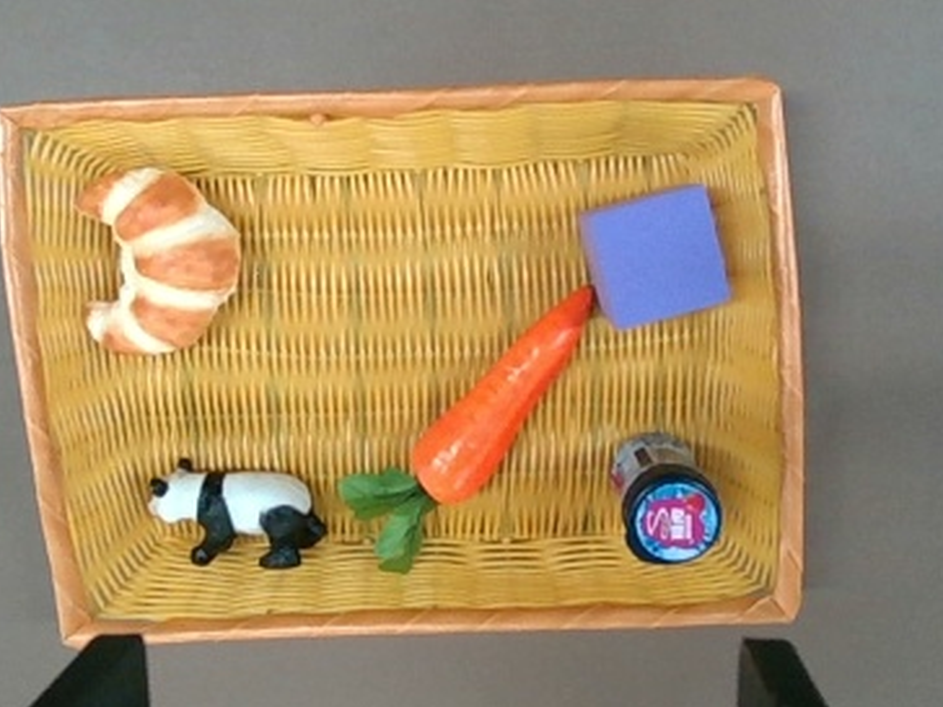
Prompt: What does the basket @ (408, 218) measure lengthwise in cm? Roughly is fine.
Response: 40

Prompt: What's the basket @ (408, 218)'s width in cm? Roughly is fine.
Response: 28

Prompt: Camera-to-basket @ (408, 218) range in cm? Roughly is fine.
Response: 56

